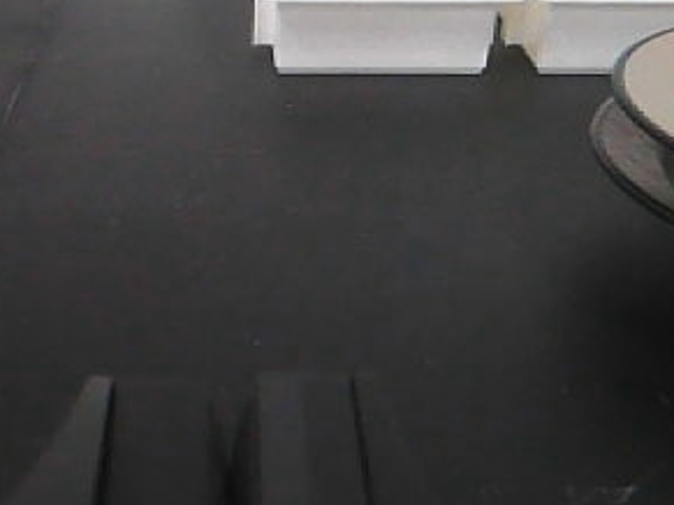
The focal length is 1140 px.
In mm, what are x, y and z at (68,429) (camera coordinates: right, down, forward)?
(-25, 16, 104)

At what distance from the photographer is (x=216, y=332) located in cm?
44.5

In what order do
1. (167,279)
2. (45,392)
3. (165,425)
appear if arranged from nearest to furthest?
(165,425), (45,392), (167,279)

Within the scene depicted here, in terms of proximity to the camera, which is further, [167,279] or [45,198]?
[45,198]

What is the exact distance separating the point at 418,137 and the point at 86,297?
0.745 ft

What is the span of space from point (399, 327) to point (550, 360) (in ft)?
0.188

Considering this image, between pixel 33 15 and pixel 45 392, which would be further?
pixel 33 15

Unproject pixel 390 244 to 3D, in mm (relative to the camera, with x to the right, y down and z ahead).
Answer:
(23, -4, 514)

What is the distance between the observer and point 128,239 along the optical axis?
1.663ft

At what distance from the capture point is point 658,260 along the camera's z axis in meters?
0.516

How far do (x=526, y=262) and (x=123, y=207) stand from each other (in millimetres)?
186

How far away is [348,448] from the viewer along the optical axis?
0.331ft

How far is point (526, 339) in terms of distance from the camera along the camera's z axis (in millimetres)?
454

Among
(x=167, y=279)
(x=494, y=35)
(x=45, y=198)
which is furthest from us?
(x=494, y=35)

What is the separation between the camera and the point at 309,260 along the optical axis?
497mm

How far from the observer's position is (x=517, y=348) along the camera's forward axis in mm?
449

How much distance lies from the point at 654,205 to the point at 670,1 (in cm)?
25.7

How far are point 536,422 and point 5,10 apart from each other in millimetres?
527

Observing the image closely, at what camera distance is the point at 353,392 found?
10.9 centimetres

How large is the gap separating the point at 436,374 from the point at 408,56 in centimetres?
31.0

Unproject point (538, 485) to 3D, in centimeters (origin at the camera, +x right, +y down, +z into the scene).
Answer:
(6.4, 7.4, 38.1)

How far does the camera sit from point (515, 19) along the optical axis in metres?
0.718

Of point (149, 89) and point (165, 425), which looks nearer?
point (165, 425)
